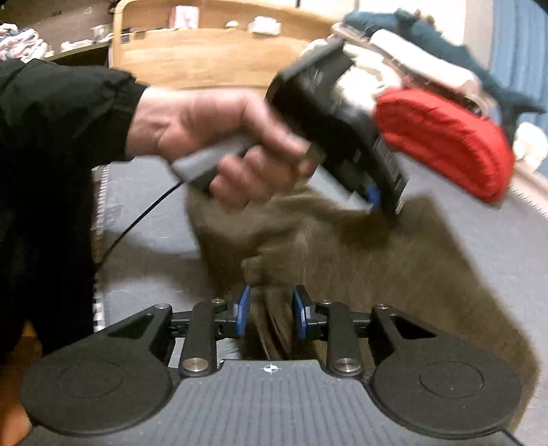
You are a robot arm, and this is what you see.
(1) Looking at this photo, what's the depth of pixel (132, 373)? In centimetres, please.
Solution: 5.0
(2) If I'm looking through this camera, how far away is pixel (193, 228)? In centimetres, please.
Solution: 36.6
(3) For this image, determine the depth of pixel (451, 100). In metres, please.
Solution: 0.716
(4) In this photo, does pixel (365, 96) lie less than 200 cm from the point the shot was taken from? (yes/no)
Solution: yes
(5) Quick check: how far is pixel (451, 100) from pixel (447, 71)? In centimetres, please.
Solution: 12.1
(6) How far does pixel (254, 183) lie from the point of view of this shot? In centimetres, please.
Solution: 20.5
